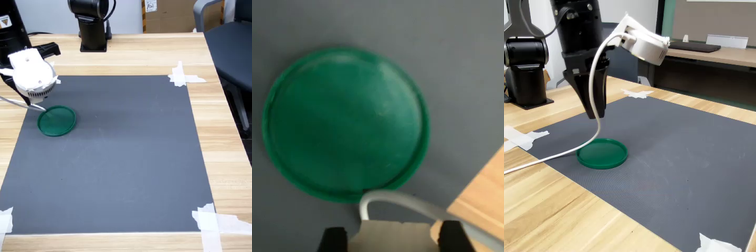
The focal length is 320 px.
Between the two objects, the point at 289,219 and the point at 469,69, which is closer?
the point at 469,69

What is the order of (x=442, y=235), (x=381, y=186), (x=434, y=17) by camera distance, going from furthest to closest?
(x=381, y=186)
(x=434, y=17)
(x=442, y=235)

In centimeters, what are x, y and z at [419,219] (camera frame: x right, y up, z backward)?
(2.6, -5.8, -19.8)

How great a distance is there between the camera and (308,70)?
0.163m

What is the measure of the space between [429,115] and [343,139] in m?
0.049

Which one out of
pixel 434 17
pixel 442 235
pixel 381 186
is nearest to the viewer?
pixel 442 235

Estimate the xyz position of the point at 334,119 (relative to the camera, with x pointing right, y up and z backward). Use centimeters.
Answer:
(-2.3, 0.4, -17.1)

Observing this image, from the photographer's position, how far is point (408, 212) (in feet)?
0.641

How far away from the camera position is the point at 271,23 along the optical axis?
0.157 metres

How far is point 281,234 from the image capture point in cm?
19.7

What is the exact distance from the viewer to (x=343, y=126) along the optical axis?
173mm

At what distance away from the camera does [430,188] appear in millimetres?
190

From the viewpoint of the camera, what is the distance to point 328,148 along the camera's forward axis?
0.177 m

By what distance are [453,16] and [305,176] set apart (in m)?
0.117

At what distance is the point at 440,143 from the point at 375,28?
72 mm

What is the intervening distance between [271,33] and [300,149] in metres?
0.062

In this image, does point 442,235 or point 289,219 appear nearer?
point 442,235

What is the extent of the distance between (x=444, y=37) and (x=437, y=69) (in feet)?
0.052

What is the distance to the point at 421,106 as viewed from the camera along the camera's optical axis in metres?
0.170

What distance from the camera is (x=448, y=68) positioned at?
0.167 m

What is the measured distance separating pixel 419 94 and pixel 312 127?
0.060 metres

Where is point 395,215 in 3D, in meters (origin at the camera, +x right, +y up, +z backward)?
(0.011, -0.055, -0.196)
